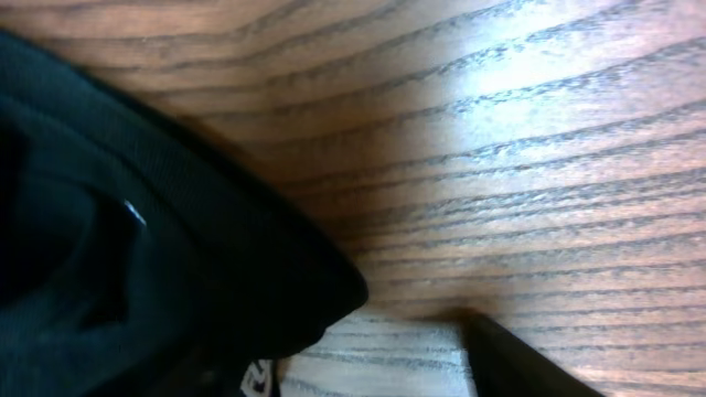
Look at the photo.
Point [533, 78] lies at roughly 8.3 cm from the camera.
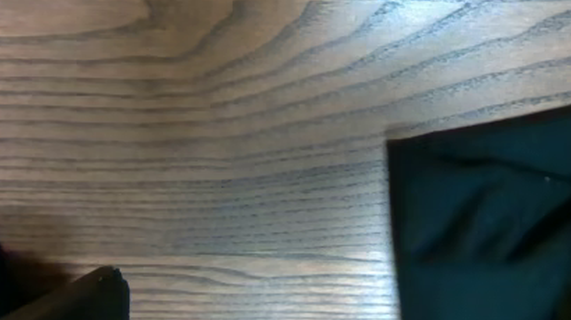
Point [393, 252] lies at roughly 22.3 cm from the camera.
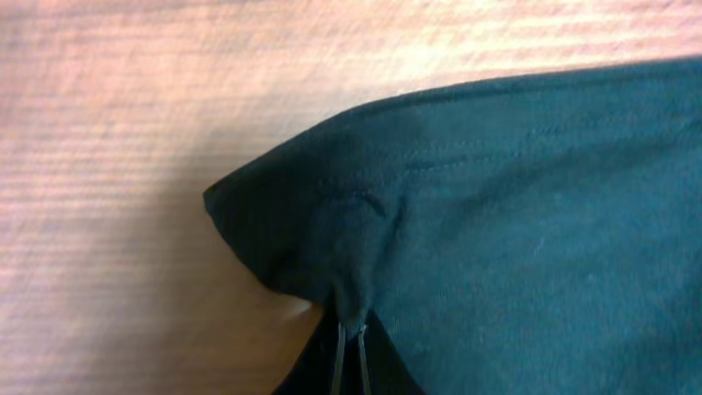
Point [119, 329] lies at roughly 9.5 cm from the camera.
